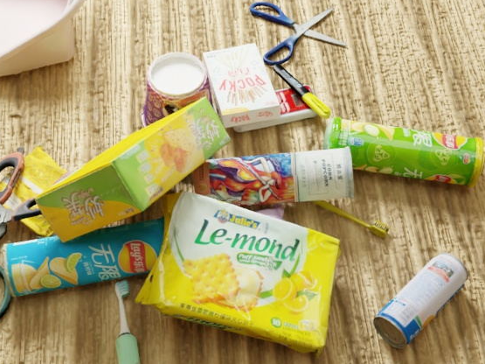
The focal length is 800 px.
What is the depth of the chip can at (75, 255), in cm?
102.6
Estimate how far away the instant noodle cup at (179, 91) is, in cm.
115.1
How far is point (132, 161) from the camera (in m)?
0.972
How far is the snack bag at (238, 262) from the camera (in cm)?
99.3
